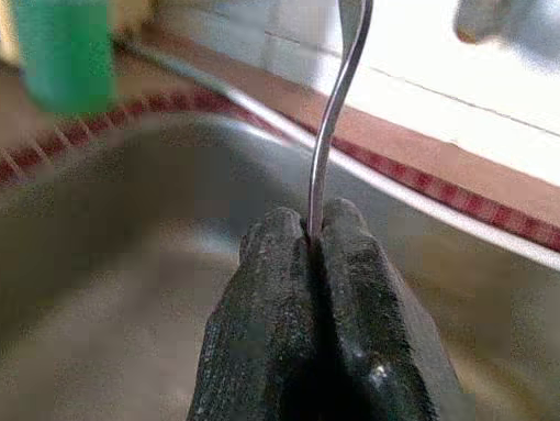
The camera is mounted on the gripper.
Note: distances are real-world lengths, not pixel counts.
The distance of point x=108, y=2 from point x=383, y=211 is about 9.3 inches.
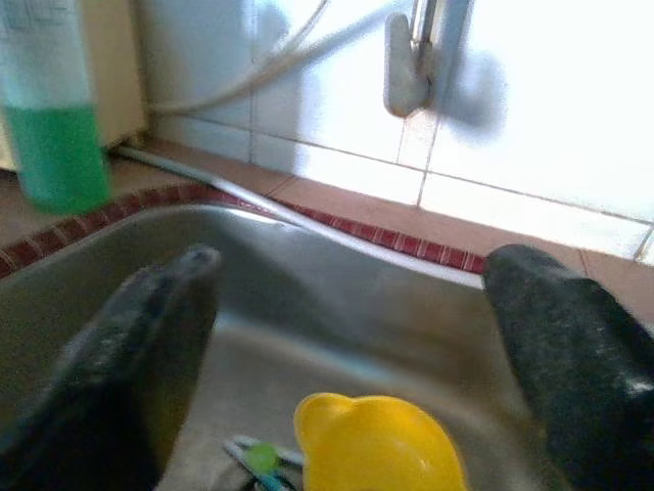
The distance of point x=90, y=152 from point x=578, y=194 is about 15.4 inches.
